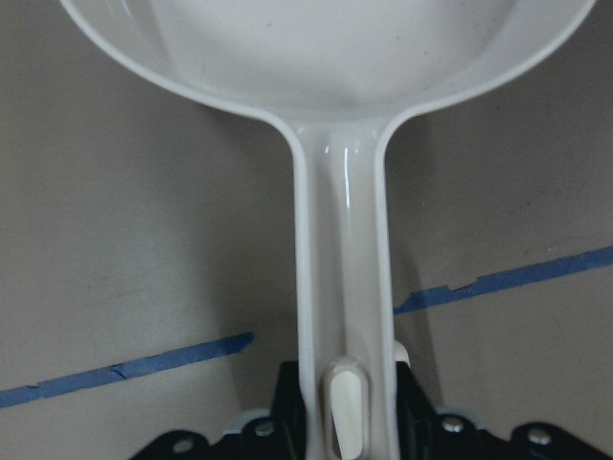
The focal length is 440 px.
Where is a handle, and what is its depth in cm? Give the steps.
Pixel: (346, 315)
Endpoints: (298, 294), (389, 290)
Size in pixels = √((389 − 298)² + (294 − 290)²) = 91 px
Actual size ≈ 3.0 cm
Distance = focal length × actual size ÷ size in pixels = 440 × 3.0 ÷ 91 = 14.5 cm
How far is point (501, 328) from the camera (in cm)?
24.7
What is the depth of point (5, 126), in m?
0.236
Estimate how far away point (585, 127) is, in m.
0.231
